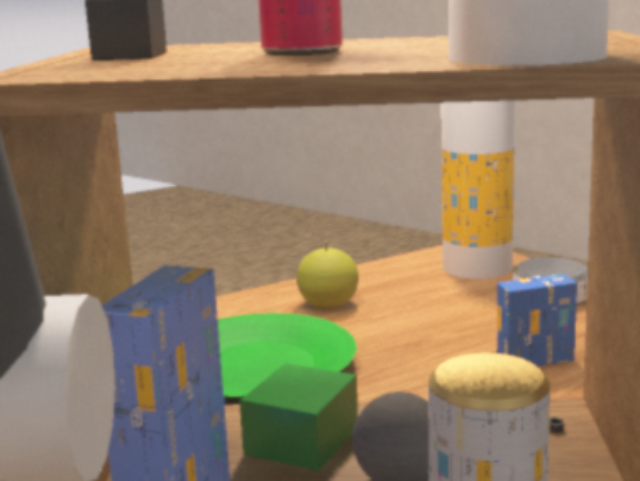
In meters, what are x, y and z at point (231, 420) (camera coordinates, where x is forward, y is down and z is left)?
(0.752, 0.147, 0.072)

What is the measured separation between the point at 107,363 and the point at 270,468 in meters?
0.28

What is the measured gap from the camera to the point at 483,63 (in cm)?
47.8

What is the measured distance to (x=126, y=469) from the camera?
1.818ft

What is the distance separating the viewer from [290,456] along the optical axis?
26.68 inches

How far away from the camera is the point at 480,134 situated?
1056 millimetres

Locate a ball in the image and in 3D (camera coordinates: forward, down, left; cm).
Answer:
(393,441), at (60.9, 13.4, -4.9)

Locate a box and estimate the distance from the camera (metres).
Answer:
(298,415), 0.664 metres

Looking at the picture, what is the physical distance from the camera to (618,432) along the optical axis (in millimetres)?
644

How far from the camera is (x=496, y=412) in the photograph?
1.716ft

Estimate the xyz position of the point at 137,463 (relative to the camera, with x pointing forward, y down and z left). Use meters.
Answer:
(0.550, 0.132, 0.108)

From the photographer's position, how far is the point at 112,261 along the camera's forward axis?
0.70m

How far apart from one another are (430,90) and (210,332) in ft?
0.76

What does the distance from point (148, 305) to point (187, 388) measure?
0.217 ft

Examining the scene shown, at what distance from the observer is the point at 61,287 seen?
589mm
